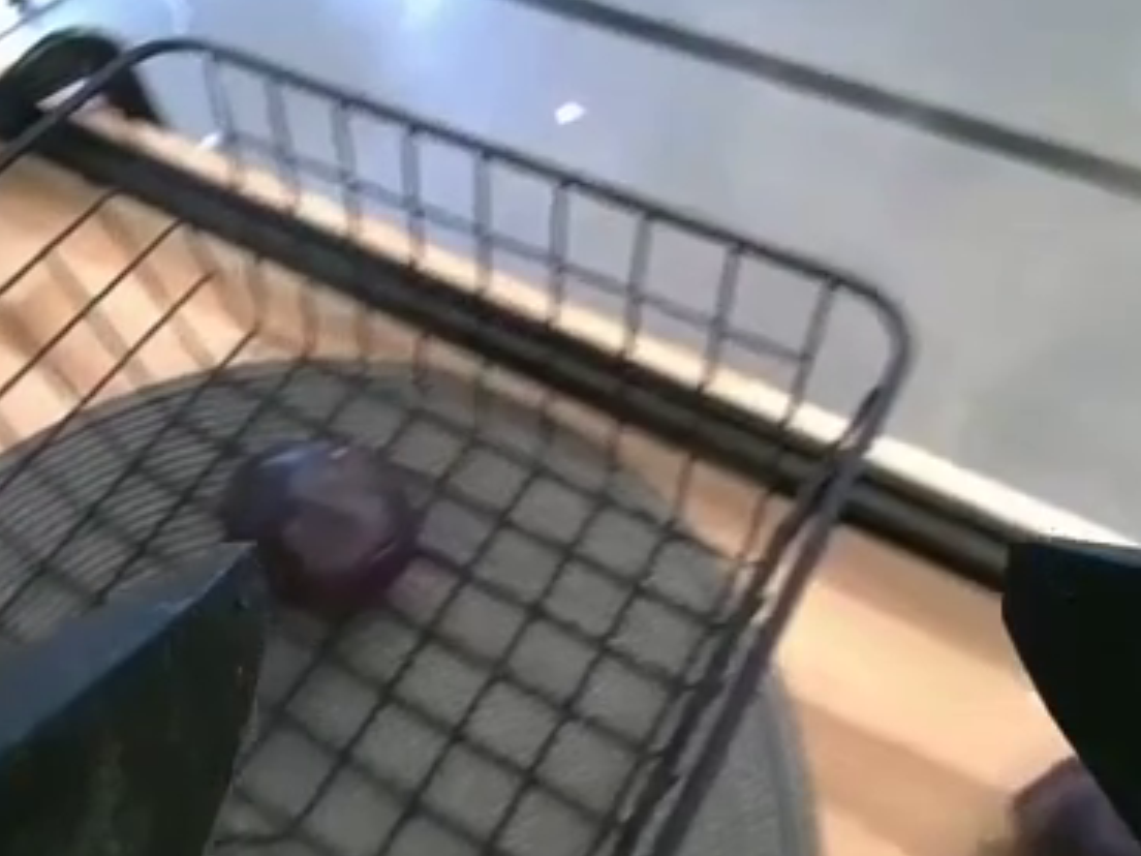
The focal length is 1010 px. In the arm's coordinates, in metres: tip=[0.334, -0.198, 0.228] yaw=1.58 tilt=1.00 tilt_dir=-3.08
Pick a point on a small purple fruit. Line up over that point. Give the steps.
Small purple fruit: pixel (324, 522)
Going straight down, the gripper lands at: (650, 840)
Gap right in the picture: about -0.099 m
Gap up in the picture: about 0.116 m
Picture right, in the arm's axes = (cos(yaw), sin(yaw)) = (cos(1.58), sin(1.58)) = (-0.009, 1.000)
Picture up, in the arm's axes = (-sin(yaw), cos(yaw)) = (-1.000, -0.009)
Move = gap right * picture right + gap up * picture up = -0.099 * (-0.009, 1.000) + 0.116 * (-1.000, -0.009) = (-0.115, -0.100) m
Goal = tip + move = (0.334, -0.198) + (-0.115, -0.100) = (0.219, -0.298) m
Distance to move = sqrt((-0.115)^2 + (-0.100)^2) = 0.152 m
Already lined up (within 0.02 m)? 0.152 >= 0.02, so no
